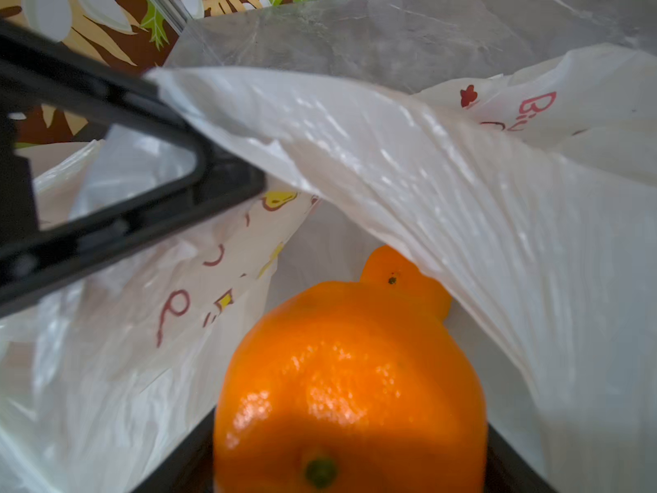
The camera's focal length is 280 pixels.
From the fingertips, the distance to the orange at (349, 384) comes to 4.1cm.
